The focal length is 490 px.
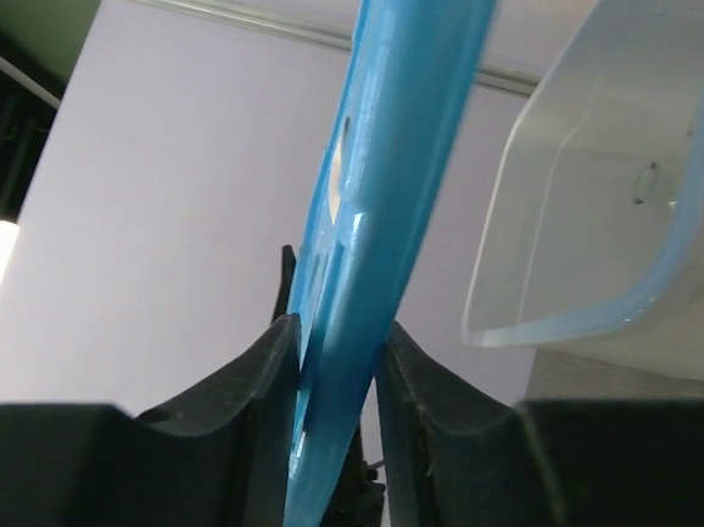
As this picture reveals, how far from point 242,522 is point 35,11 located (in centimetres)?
189.8

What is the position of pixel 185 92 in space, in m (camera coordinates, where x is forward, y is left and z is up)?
(0.874, 0.302, 0.310)

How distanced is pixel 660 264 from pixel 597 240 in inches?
12.91

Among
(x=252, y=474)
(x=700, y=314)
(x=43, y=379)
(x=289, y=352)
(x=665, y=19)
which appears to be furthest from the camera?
(x=43, y=379)

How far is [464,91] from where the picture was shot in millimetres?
84

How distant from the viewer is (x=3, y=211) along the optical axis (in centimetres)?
200.4

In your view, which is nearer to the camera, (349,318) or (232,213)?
(349,318)

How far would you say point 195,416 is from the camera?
0.072m

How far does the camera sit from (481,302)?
454 millimetres

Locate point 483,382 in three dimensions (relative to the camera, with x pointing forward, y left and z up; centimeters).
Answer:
(80.8, -22.0, -19.9)

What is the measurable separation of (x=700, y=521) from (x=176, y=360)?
86.3 centimetres

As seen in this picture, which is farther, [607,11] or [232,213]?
[232,213]

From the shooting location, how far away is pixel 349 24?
0.836 m

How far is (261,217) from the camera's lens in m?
0.848

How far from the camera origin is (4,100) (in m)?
1.945

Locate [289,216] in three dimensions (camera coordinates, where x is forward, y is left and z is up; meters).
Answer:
(0.848, 0.110, 0.083)

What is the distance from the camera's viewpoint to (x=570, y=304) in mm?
448

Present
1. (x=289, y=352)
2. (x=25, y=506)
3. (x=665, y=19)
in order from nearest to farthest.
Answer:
(x=25, y=506) < (x=289, y=352) < (x=665, y=19)

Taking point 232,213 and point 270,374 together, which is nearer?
point 270,374

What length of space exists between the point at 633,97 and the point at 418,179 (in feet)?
1.224

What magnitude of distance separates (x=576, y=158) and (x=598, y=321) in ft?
1.039

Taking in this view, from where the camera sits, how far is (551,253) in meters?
0.460

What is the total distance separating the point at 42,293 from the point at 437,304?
2.255 feet
